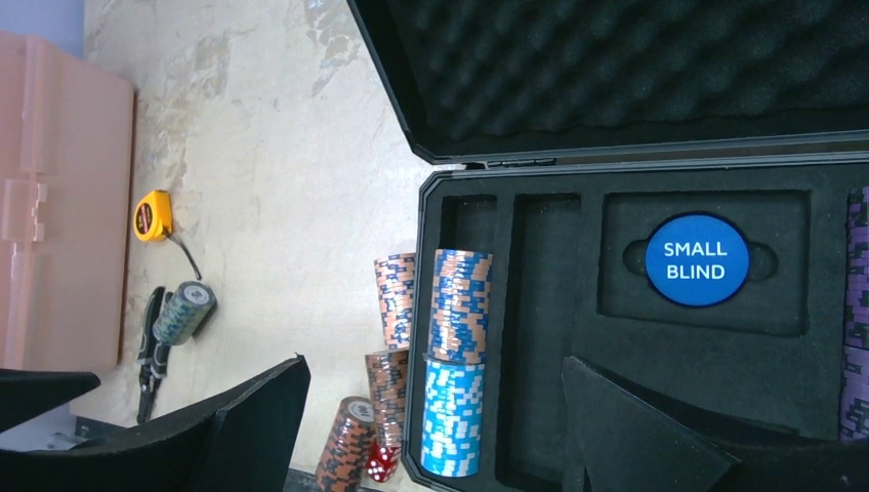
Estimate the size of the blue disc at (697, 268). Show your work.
Actual size: about 4.8 cm
Edges: (697, 214), (697, 305)
Size in the image = 305 - 214 = 91 px
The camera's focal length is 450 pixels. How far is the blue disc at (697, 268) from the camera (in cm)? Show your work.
Distance from the camera = focal length * actual size / size in the image = 450 * 4.8 / 91 = 23.7 cm
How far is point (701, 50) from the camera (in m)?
0.206
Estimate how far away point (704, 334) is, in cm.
21.5
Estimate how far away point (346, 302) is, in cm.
40.2
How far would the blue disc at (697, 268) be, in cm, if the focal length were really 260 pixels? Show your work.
Distance from the camera = focal length * actual size / size in the image = 260 * 4.8 / 91 = 13.7 cm
